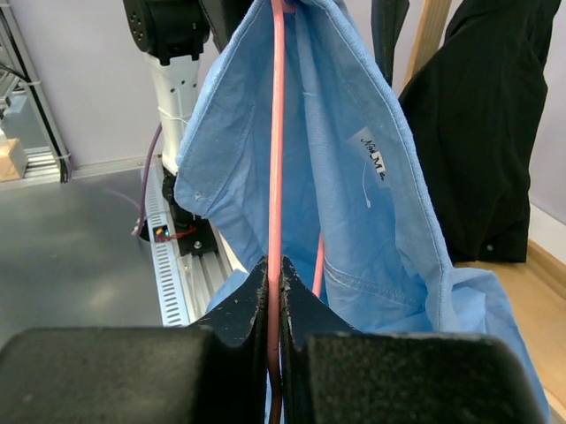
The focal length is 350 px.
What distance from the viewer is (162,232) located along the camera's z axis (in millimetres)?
686

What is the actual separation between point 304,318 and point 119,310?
544 millimetres

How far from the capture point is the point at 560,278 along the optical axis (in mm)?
579

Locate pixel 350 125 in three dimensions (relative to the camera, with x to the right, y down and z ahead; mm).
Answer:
(31, -41, 159)

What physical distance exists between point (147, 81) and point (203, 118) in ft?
2.472

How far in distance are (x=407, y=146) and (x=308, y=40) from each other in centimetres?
6.3

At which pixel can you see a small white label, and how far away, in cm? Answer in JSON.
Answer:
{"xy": [378, 162], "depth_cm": 15.7}

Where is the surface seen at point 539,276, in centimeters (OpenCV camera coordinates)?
(45.6, 10.9, 61.0)

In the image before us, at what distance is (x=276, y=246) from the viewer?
123 millimetres

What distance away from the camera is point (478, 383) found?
0.101ft

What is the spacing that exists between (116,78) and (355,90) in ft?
2.611

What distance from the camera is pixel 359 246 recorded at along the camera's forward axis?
17.8cm

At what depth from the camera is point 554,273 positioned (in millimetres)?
585

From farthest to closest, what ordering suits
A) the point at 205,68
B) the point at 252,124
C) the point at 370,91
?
1. the point at 205,68
2. the point at 252,124
3. the point at 370,91

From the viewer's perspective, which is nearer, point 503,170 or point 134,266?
point 503,170

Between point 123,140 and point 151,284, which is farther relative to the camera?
point 123,140

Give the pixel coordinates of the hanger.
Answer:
(276, 132)

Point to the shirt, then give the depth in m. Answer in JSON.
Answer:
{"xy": [341, 96], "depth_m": 0.154}

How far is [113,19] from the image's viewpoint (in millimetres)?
714

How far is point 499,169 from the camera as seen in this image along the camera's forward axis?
19.72 inches
